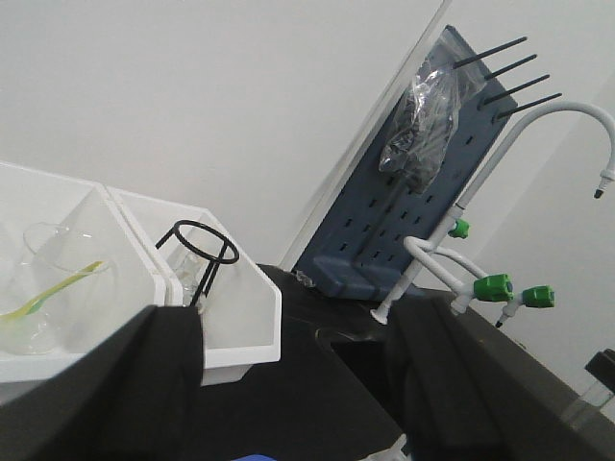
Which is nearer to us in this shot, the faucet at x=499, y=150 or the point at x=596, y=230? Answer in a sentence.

Measured from the camera, the closer of the faucet at x=499, y=150 and the point at x=596, y=230 is the faucet at x=499, y=150.

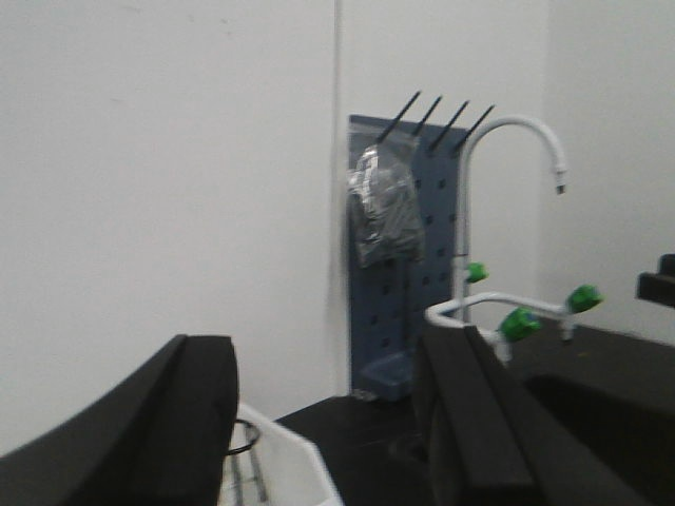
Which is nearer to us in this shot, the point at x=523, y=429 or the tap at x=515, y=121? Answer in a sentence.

Measured from the camera, the closer of the point at x=523, y=429 and the tap at x=515, y=121 is the point at x=523, y=429.

